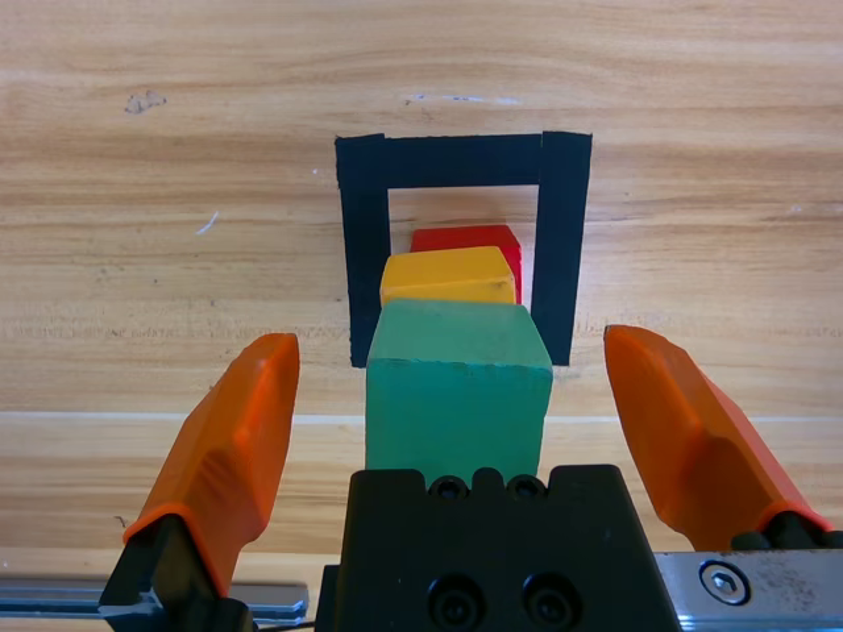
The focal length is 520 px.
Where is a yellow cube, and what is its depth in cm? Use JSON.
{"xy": [448, 275], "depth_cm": 15.5}
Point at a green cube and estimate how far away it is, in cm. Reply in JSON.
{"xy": [457, 396], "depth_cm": 11.4}
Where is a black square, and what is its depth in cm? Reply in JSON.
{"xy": [461, 161], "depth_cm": 21.1}
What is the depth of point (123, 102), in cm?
20.7
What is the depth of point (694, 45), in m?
0.191
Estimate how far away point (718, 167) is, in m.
0.207
